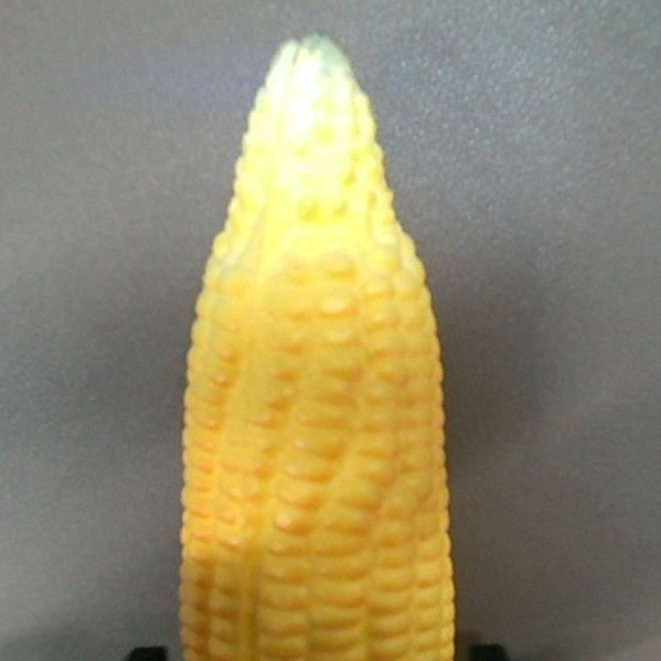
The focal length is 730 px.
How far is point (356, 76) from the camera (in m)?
0.129
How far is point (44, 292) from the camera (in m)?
0.139
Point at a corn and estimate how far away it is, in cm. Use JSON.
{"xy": [315, 582], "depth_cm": 10.7}
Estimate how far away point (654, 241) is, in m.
0.135
